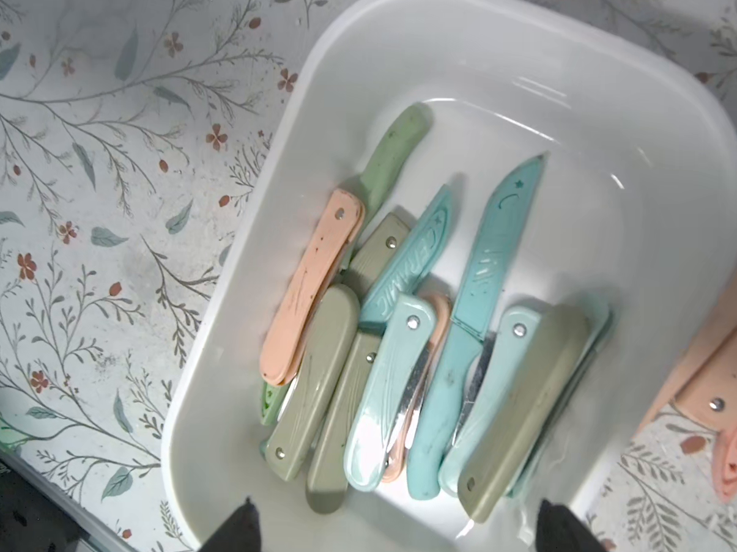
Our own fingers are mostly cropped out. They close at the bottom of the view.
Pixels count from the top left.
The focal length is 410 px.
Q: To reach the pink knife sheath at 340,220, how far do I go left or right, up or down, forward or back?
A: Left by 1.3 in, up by 1.1 in, forward by 5.3 in.
